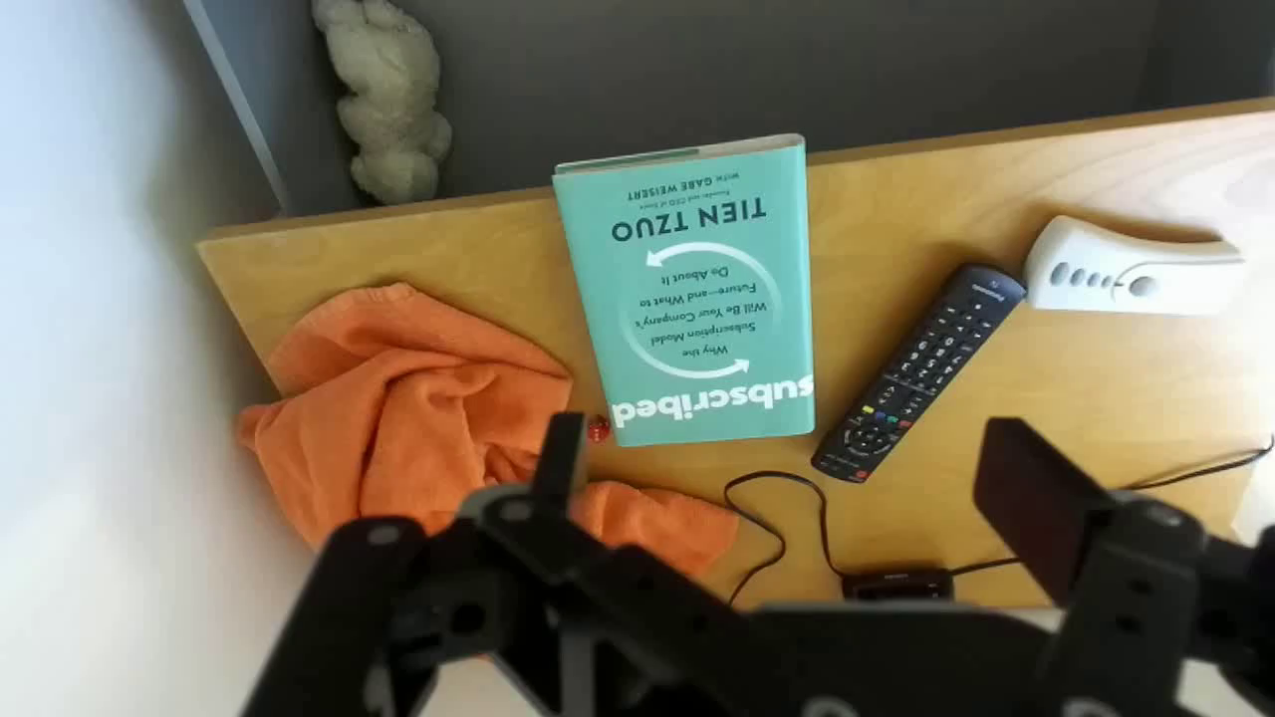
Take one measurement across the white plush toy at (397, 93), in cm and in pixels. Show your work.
Actual size: about 9.6 cm
Endpoints: (335, 108), (439, 83)
Size in pixels = sqrt((439 - 335)^2 + (108 - 83)^2) = 107 px
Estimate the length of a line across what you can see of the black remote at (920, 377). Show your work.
Actual size: about 4.6 cm
Endpoints: (893, 354), (939, 394)
Size in pixels = sqrt((939 - 893)^2 + (394 - 354)^2) = 61 px
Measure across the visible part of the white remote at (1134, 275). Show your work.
Actual size: about 5.1 cm
Endpoints: (1132, 314), (1136, 238)
Size in pixels = sqrt((1136 - 1132)^2 + (314 - 238)^2) = 76 px
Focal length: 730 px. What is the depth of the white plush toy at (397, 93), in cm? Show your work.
Depth = focal length * actual size / size in pixels = 730 * 9.6 / 107 = 65.5 cm
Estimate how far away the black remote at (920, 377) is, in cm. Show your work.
Depth = focal length * actual size / size in pixels = 730 * 4.6 / 61 = 55.0 cm
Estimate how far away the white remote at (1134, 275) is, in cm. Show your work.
Depth = focal length * actual size / size in pixels = 730 * 5.1 / 76 = 49.0 cm
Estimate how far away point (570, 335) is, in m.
0.57
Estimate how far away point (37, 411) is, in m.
0.48
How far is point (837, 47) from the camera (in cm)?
64.4
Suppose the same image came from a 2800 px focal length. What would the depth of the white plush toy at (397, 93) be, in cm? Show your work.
Depth = focal length * actual size / size in pixels = 2800 * 9.6 / 107 = 251.2 cm
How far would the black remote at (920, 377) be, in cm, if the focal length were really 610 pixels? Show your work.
Depth = focal length * actual size / size in pixels = 610 * 4.6 / 61 = 46.0 cm
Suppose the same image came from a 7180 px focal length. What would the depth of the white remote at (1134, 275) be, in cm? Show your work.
Depth = focal length * actual size / size in pixels = 7180 * 5.1 / 76 = 481.8 cm
